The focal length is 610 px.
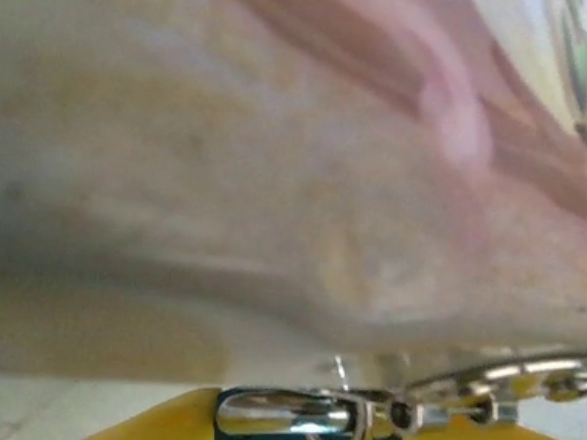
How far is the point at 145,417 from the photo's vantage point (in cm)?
8.2

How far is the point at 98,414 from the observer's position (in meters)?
0.125

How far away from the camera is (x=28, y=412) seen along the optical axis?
0.117 metres

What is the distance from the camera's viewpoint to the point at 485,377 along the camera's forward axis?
0.158 feet

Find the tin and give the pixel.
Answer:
[283,52]
